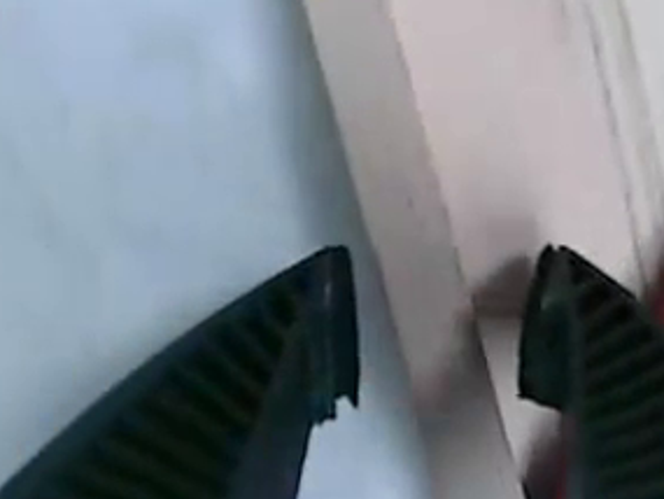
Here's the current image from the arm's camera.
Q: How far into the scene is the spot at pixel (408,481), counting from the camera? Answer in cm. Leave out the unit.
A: 13.5
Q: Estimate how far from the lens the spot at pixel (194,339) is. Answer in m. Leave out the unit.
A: 0.113
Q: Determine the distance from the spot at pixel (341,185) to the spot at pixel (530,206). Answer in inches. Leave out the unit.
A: 0.9
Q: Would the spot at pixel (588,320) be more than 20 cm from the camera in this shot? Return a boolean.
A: False
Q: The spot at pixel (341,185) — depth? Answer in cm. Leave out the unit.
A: 13.2
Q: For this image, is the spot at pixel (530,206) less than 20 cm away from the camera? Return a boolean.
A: True
